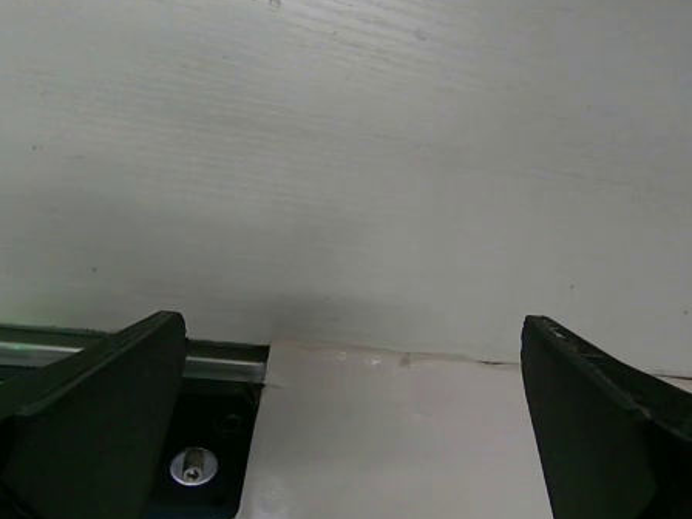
How far back from the lens is pixel (612, 407)? Round it. 9 centimeters
How far does the camera sit from pixel (47, 326)? Round it. 24 centimeters
From this vantage point, how far off is pixel (428, 286)? Round it. 26 centimeters
If I'm looking through this camera, how far away is pixel (397, 433)? Round it. 28 centimeters
What's the 3D distance pixel (515, 436) to pixel (342, 371)? Round it. 10 centimeters
